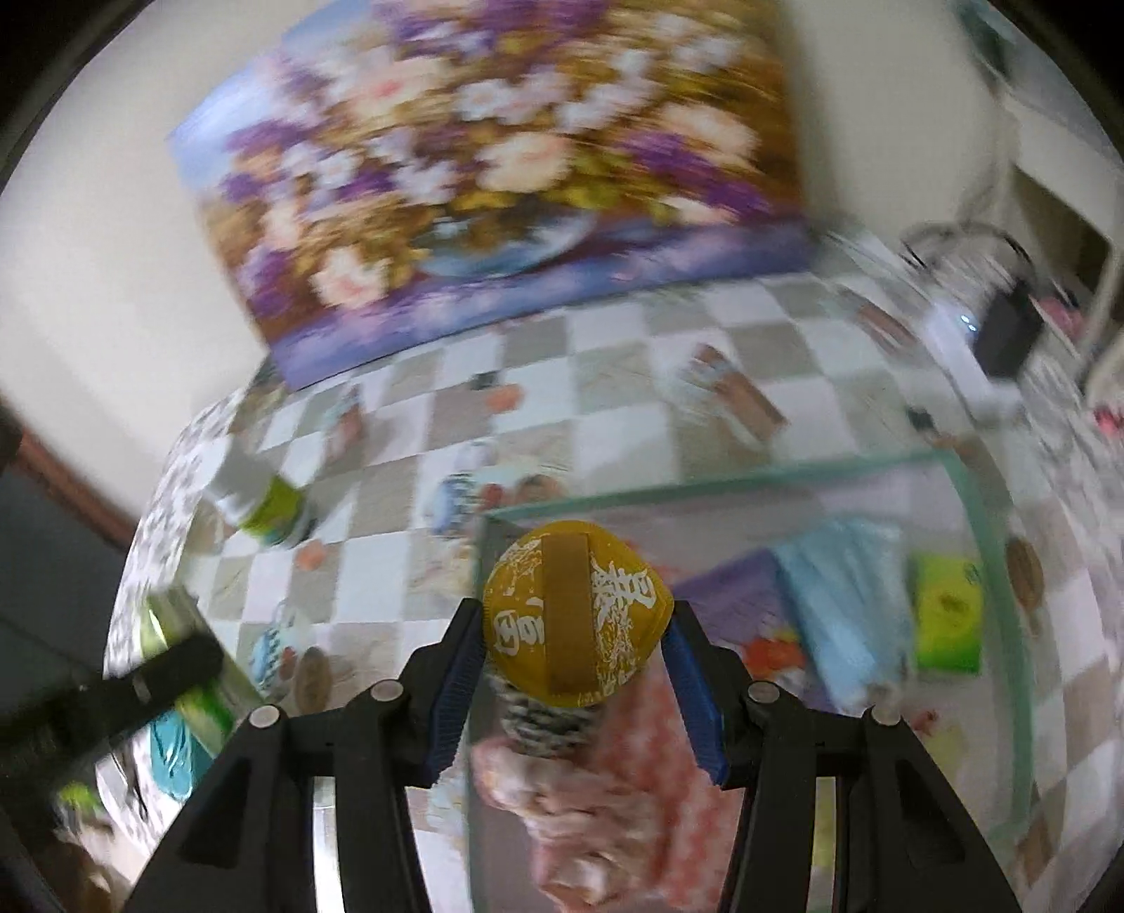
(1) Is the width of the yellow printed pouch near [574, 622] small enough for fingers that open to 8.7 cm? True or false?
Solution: true
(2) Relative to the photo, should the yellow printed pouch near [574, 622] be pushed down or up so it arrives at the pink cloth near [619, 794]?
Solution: down
